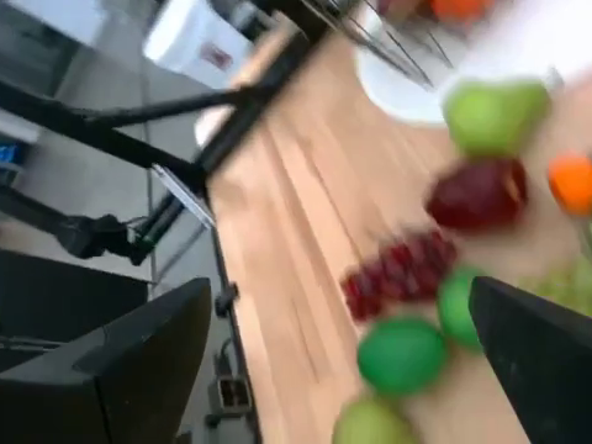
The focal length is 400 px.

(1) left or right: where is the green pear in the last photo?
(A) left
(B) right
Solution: B
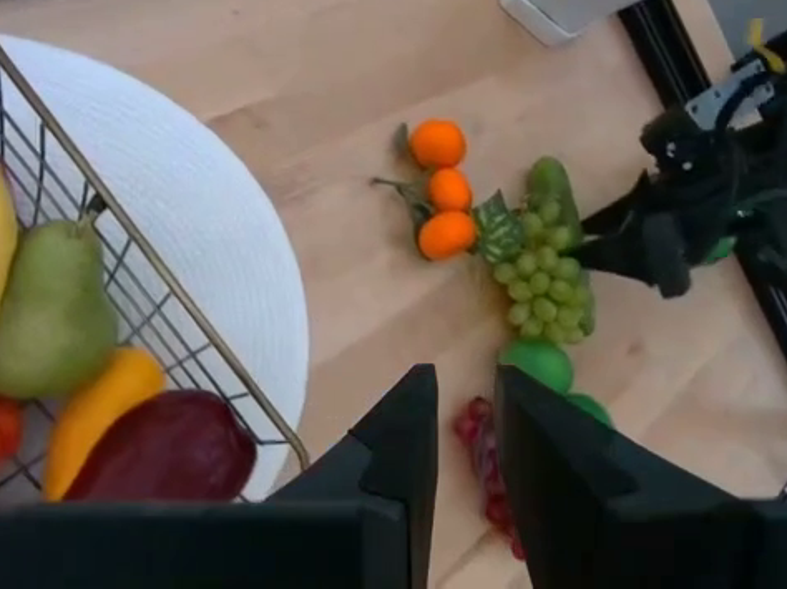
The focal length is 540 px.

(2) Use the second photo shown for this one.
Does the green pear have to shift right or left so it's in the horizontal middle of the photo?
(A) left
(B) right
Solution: B
